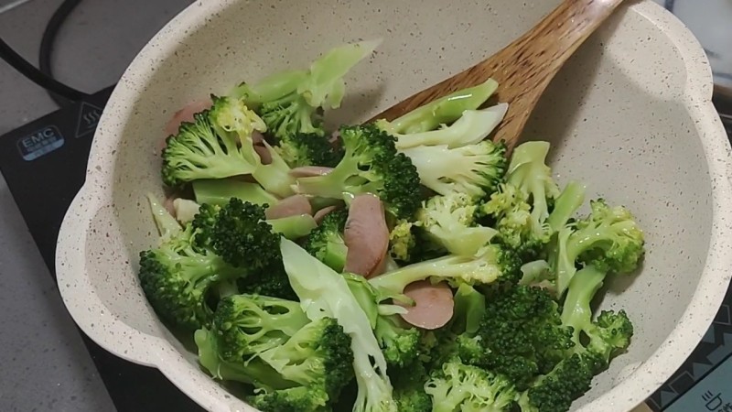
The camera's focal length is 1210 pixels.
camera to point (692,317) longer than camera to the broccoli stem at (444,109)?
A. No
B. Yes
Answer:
A
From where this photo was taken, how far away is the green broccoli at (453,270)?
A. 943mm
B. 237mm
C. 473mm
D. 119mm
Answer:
C
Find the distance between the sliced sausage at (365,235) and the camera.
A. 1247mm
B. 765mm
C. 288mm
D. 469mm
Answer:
D
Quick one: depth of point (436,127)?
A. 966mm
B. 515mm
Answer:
B
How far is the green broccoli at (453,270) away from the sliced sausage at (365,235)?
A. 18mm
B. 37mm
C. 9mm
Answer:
B
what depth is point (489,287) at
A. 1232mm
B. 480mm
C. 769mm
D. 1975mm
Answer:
B
